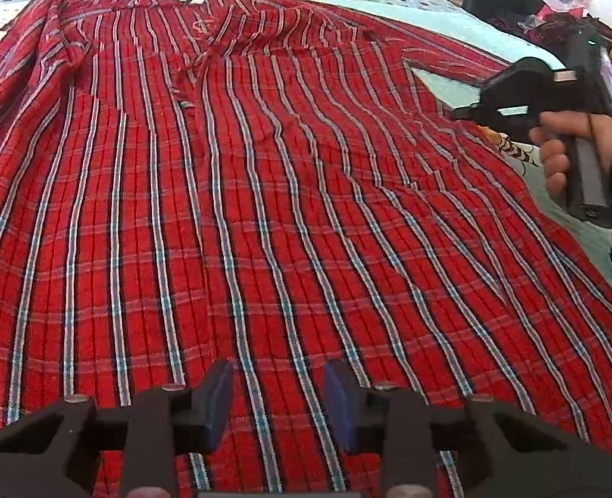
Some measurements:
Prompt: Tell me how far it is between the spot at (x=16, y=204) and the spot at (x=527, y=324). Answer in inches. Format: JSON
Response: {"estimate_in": 12.3}

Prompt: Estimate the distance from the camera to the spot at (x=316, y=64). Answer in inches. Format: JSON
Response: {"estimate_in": 18.0}

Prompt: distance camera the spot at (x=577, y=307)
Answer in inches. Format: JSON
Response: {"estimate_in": 9.8}

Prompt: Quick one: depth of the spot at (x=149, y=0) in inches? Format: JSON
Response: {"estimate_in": 23.0}

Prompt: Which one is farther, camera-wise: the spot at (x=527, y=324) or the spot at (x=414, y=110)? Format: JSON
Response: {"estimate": "spot at (x=414, y=110)"}

